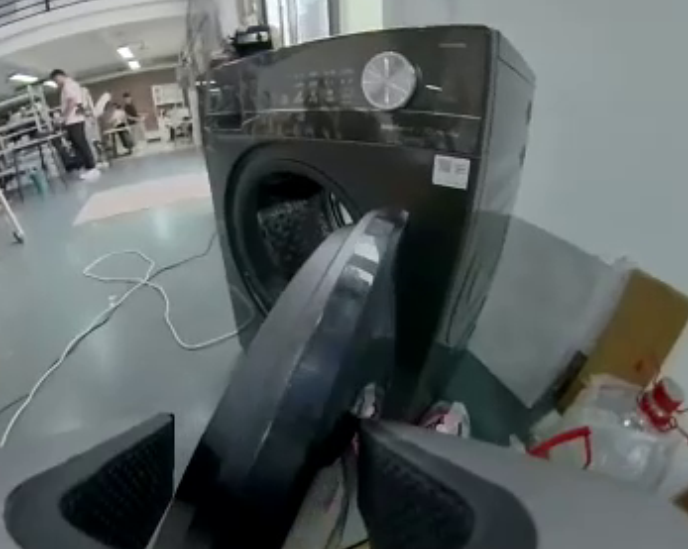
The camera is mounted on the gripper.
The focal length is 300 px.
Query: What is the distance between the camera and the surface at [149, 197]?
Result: Around 92.0 in
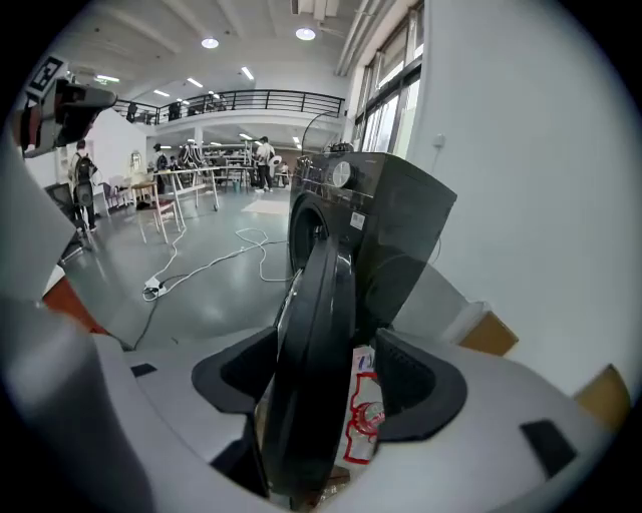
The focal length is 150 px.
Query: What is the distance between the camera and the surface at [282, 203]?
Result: Around 129.6 in
